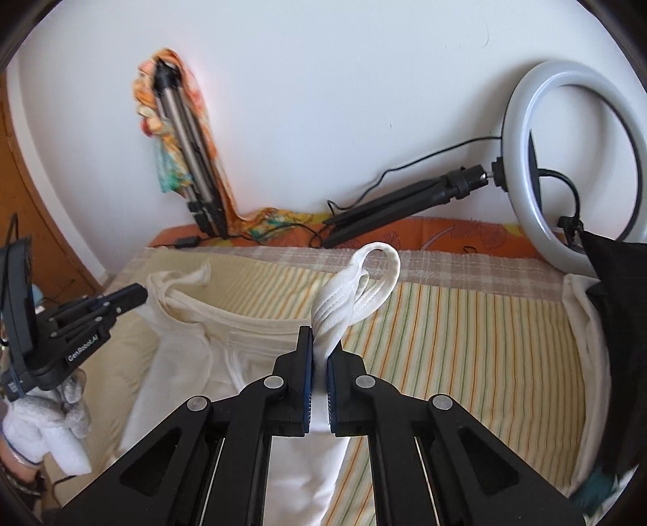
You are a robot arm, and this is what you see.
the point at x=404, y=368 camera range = 17.8 cm.
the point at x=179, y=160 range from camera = 29.7 cm.
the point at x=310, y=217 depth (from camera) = 37.0 cm.
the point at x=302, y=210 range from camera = 37.9 cm.
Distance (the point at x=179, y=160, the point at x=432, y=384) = 40.6 cm.
